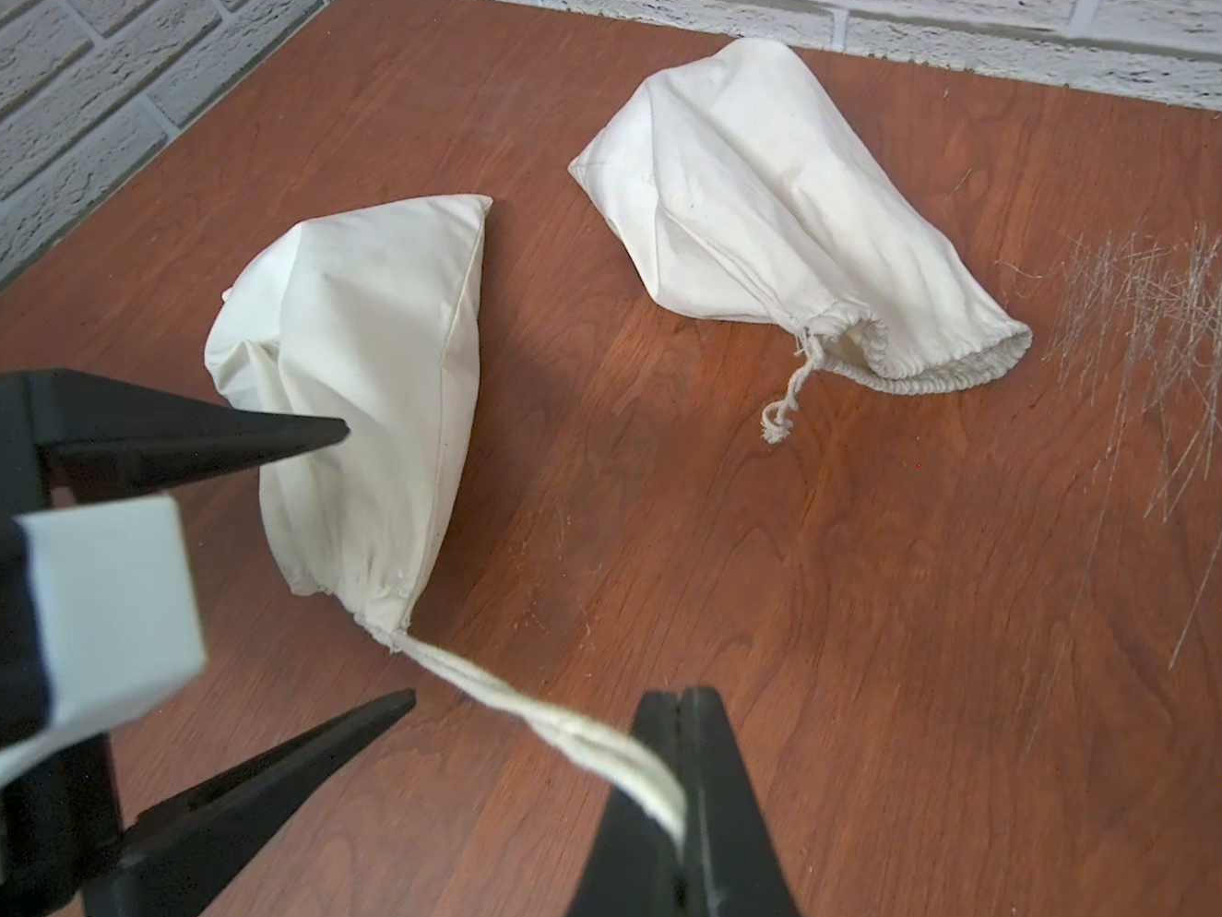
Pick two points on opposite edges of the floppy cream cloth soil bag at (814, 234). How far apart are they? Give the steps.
Physical size ≈ 12.1 cm
Edge pixels: (717, 318), (885, 175)
Apparent size = sqrt((885 - 717)^2 + (318 - 175)^2) = 221 px
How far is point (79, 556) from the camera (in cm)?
9.6
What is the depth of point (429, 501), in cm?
29.5
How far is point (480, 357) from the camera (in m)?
0.41
